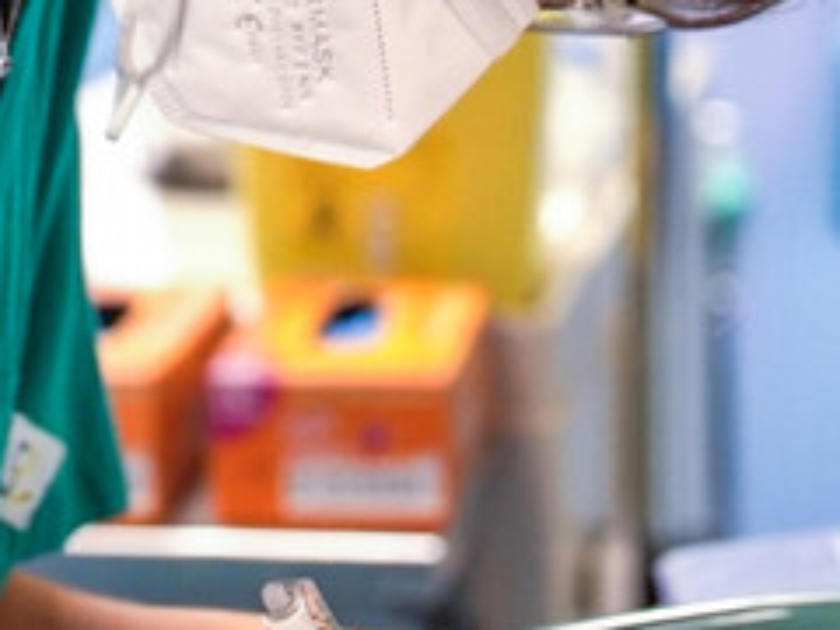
quick q: the spot at (33, 502) farther from cam than the spot at (292, 449)? Reply YES or NO.
NO

Nearer to camera: the spot at (29, 505), or the orange container near (348, 404)?
Should be the spot at (29, 505).

what depth is the spot at (351, 5) at
(in m)
It's roughly 1.2 m from the lens.

Distance from the orange container near (348, 404) to the spot at (29, 505)? (in m)
The distance is about 0.6 m.

